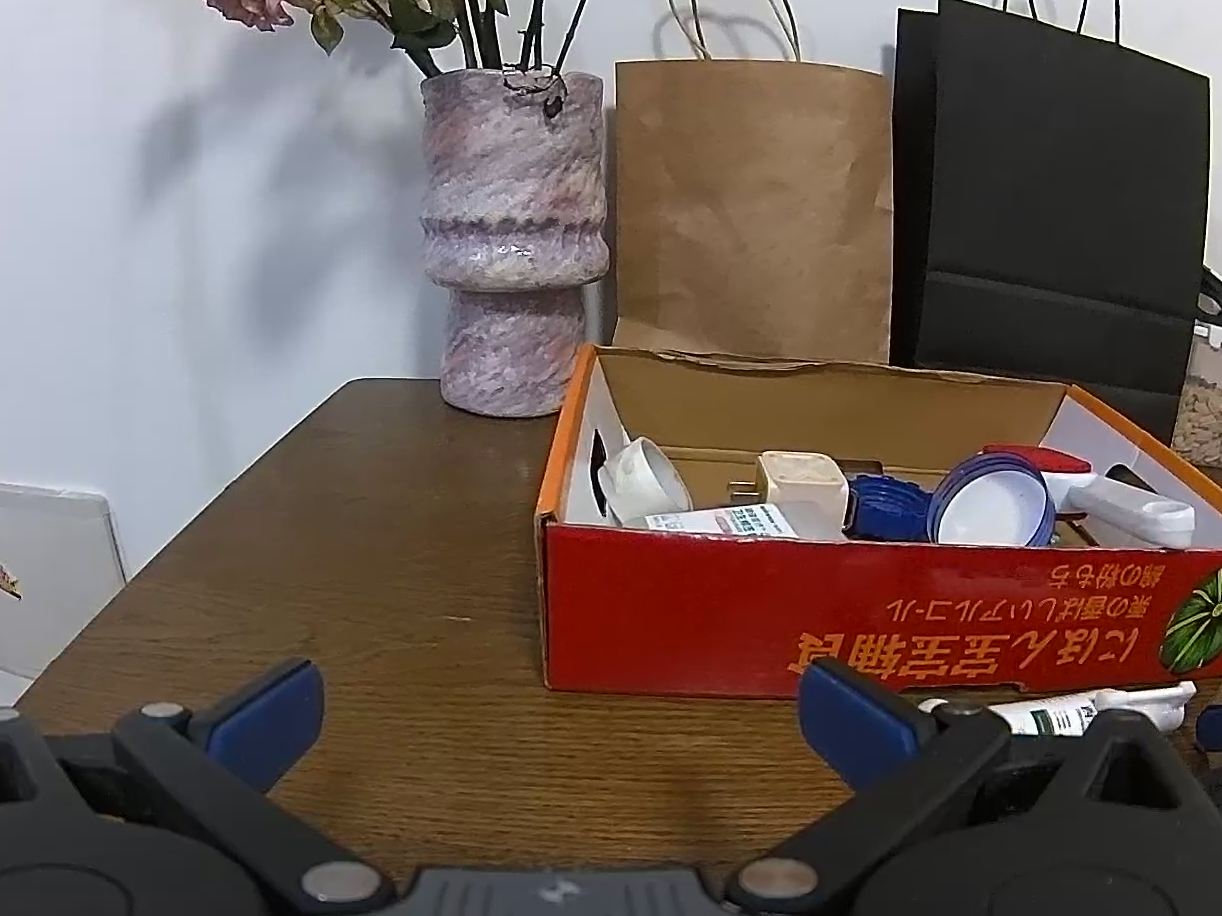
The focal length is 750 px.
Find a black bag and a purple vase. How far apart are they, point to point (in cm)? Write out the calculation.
Black bag: at (1053, 158), depth ≈ 39.9 cm
Purple vase: at (514, 144), depth ≈ 43.1 cm
Gap in the image plane ≈ 37.0 cm
Depth gap = 43.1 - 39.9 = 3.2 cm
Straight-line distance = √(gap in the image plane² + depth gap²) = √(37.0² + 3.2²) = 37.1 cm
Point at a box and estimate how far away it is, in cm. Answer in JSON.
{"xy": [636, 609], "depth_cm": 24.1}
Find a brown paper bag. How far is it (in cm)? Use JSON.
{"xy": [753, 171], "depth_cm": 47.9}
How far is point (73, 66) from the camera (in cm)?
53.9
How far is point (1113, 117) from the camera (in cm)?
37.7
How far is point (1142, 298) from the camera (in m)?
0.418
